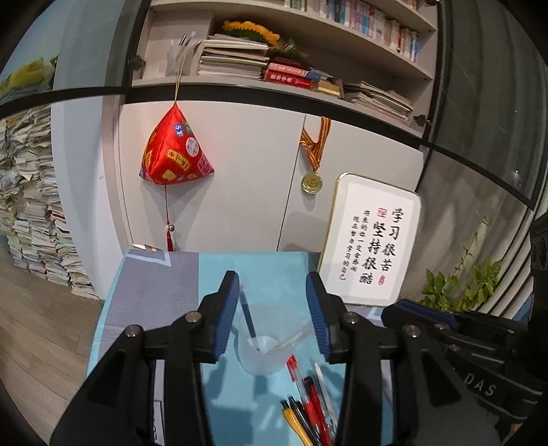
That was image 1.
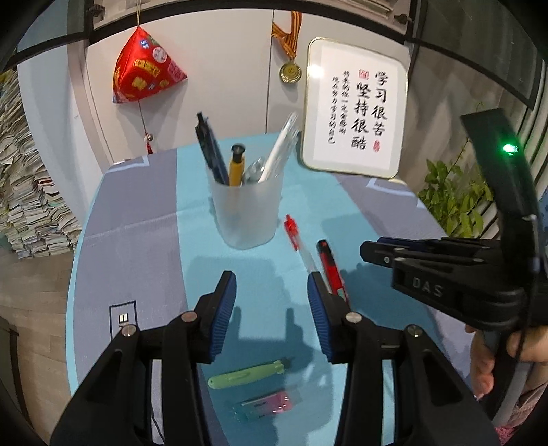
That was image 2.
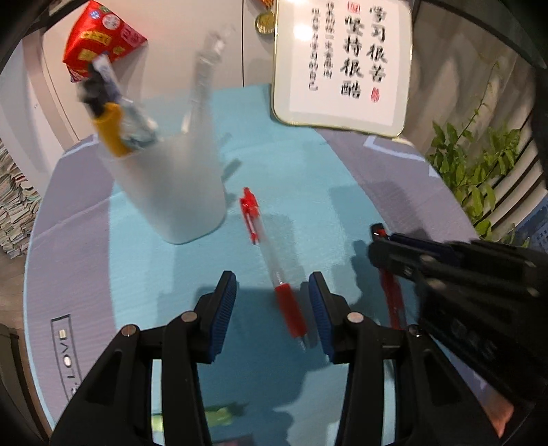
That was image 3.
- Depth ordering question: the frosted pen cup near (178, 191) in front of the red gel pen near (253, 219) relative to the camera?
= Yes
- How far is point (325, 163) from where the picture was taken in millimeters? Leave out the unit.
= 212
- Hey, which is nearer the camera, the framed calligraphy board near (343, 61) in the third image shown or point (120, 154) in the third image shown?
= point (120, 154) in the third image shown
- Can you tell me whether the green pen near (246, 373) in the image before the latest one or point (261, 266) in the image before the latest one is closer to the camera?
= green pen near (246, 373) in the image before the latest one
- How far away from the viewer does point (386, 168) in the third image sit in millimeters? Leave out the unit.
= 219
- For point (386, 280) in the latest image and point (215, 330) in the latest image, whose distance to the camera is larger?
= point (386, 280) in the latest image
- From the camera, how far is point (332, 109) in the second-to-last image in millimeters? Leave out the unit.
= 301
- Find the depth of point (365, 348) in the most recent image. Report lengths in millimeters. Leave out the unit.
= 60
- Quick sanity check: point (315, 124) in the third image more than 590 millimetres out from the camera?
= No
